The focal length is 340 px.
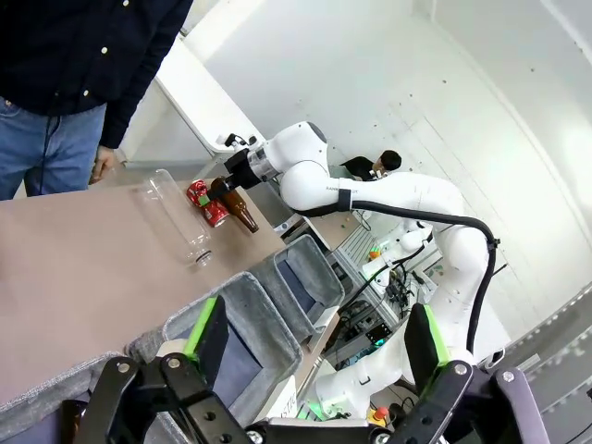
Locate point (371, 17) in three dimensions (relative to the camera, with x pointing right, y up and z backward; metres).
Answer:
(0.685, 1.901, -2.581)

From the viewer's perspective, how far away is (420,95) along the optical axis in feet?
9.932

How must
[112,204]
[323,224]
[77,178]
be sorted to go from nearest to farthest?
[112,204], [77,178], [323,224]

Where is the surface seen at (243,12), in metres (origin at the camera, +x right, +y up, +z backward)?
(-0.303, 1.250, -1.667)

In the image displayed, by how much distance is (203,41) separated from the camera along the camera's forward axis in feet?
5.854

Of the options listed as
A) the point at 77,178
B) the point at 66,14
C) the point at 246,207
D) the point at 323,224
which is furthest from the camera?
the point at 323,224

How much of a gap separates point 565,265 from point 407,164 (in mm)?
2174

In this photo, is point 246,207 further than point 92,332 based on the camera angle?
Yes

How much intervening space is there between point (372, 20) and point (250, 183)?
8.838 feet

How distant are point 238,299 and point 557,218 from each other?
357.6 cm

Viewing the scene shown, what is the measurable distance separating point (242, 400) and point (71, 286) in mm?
360

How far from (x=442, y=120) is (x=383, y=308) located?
2108 millimetres

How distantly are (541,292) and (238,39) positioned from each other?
12.540ft

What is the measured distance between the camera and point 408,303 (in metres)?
2.159

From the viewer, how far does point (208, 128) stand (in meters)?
1.243

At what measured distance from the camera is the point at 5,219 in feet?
1.298

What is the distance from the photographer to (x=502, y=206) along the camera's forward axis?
298.4 cm

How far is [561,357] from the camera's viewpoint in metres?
2.535

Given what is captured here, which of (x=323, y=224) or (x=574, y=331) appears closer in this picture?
(x=323, y=224)

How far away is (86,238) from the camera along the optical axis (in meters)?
0.523

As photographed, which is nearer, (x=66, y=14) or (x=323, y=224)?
(x=66, y=14)

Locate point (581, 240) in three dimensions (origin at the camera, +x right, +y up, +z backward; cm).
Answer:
(313.2, -15.4, -272.3)

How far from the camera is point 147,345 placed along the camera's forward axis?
17.41 inches
